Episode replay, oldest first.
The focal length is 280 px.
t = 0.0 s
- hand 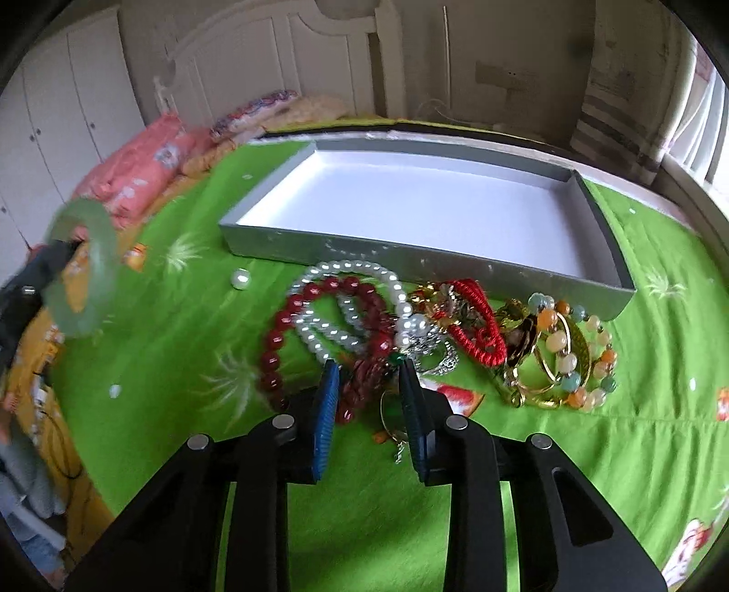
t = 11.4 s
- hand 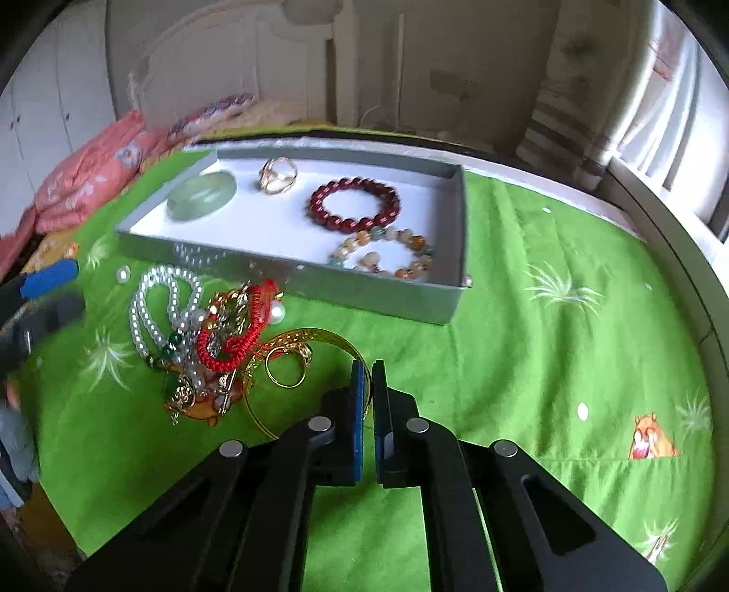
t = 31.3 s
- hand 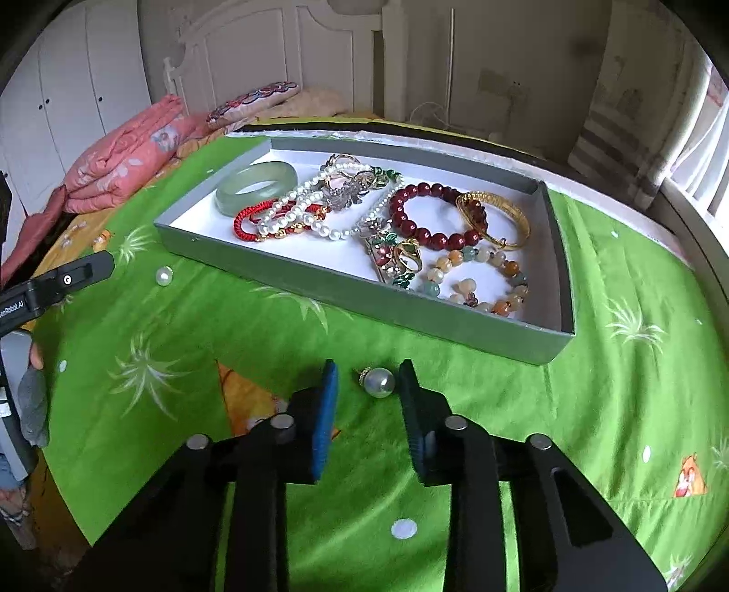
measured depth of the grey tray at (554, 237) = 15.7 centimetres
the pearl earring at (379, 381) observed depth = 11.8 centimetres
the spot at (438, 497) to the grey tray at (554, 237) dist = 17.1 centimetres
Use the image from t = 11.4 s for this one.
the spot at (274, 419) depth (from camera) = 11.9 centimetres
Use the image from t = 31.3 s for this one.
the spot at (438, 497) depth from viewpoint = 9.3 centimetres
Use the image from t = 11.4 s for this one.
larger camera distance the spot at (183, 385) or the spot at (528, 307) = The spot at (528, 307)
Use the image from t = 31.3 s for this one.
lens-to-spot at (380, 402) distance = 12.2 centimetres
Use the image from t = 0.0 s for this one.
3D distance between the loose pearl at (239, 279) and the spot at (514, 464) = 18.4 centimetres
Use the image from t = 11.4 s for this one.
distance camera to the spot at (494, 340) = 14.8 centimetres
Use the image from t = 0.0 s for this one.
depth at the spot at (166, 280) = 20.2 centimetres
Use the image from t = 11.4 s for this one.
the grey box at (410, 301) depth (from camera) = 14.4 centimetres
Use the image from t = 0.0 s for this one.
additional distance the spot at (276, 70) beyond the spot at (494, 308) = 70.5 centimetres
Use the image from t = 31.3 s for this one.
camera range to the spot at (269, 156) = 27.4 centimetres
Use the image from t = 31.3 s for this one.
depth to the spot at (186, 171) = 30.1 centimetres
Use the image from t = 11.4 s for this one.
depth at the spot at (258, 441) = 11.1 centimetres
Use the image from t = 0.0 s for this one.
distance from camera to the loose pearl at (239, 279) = 17.9 centimetres
